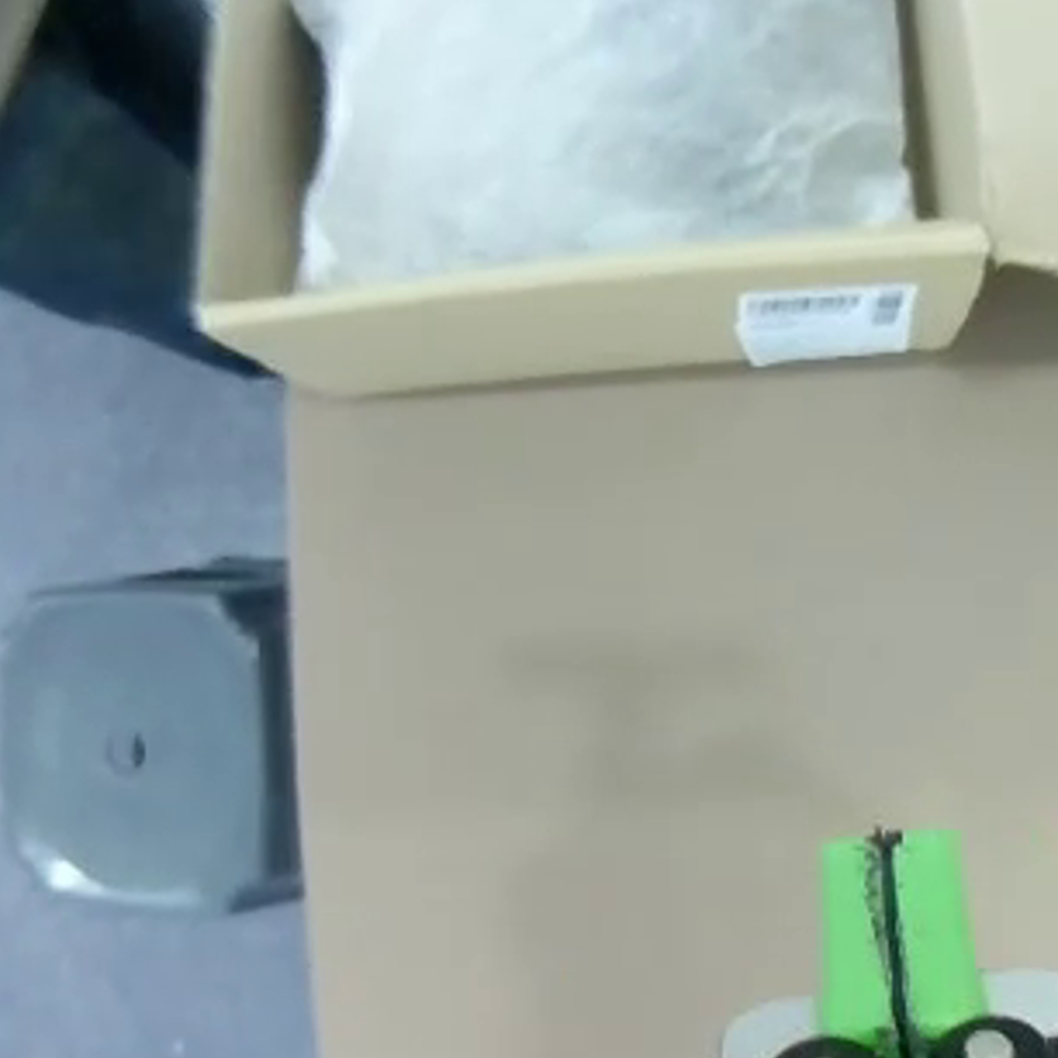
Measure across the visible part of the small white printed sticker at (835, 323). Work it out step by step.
Real size ≈ 5.0 cm
Edges: (737, 330), (910, 319)
Size in the image = √((910 - 737)² + (330 - 319)²) = 173 px
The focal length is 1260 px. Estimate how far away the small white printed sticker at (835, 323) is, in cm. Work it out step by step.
Depth = focal length × real size / size in the image = 1260 × 5.0 / 173 = 36.4 cm
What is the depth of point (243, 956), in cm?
135.6
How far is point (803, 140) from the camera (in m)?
0.363
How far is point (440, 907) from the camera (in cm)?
43.0
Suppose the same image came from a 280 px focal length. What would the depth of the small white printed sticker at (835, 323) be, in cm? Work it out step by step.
Depth = focal length × real size / size in the image = 280 × 5.0 / 173 = 8.1 cm
